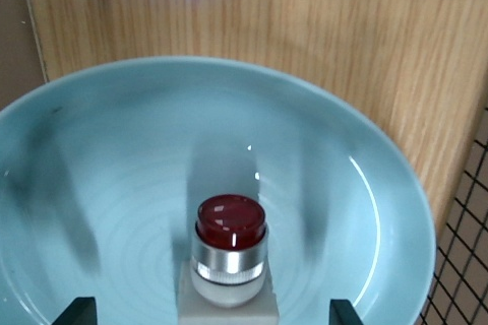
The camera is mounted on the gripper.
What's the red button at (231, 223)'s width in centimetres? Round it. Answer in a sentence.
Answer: That'd be about 2 cm.
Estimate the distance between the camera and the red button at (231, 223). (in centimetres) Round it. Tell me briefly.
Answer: 13 cm from the camera.
